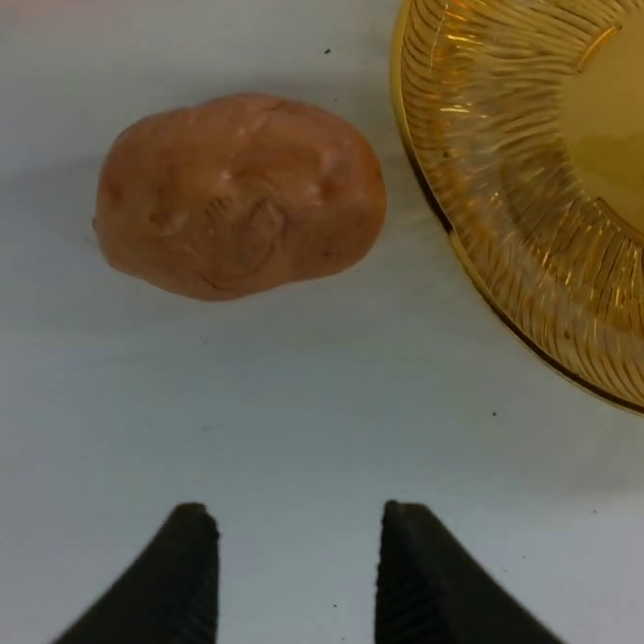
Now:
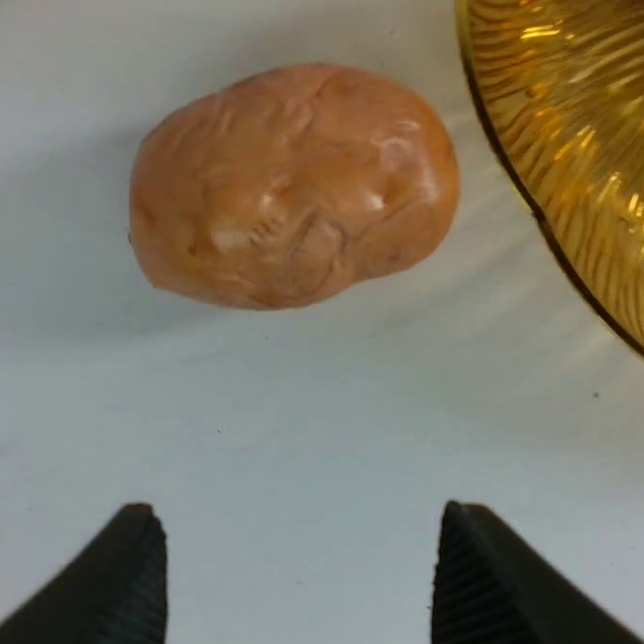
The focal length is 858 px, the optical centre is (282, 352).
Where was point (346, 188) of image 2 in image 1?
[291, 180]
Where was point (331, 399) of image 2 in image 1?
[261, 399]
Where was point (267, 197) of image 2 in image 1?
[225, 175]
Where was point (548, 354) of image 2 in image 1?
[458, 375]
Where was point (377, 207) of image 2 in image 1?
[317, 201]
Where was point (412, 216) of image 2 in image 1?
[345, 213]
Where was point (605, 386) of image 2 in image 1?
[508, 407]
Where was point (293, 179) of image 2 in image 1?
[248, 166]
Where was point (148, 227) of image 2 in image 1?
[114, 203]
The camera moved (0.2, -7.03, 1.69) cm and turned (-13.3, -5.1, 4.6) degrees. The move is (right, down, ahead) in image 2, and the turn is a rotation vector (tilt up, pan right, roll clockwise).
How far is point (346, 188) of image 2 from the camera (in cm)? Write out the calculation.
In image 1: (291, 180)
Lens distortion: small
Without the rotation = (291, 180) rotated by (13.3, 5.1, -4.6) degrees = (348, -46)
Shift in y = -46 - 188 = -234 px
Pixels from centre = -46 - 352 = -398 px
Depth = (focal length * move down - pixels from centre * move ahead) / shift = (858 * (-7.03) - (-398) * 1.69) / (-234) = (-6031.74 - (-672.62)) / (-234) = -5359.12 / (-234) = 22.9 cm
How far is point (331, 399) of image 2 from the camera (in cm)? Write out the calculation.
In image 1: (261, 399)
Lens distortion: small
Without the rotation = (261, 399) rotated by (13.3, 5.1, -4.6) degrees = (334, 197)
Shift in y = 197 - 399 = -202 px
Pixels from centre = 197 - 352 = -155 px
Depth = (focal length * move down - pixels from centre * move ahead) / shift = (858 * (-7.03) - (-155) * 1.69) / (-202) = (-6031.74 - (-261.95)) / (-202) = -5769.79 / (-202) = 28.6 cm
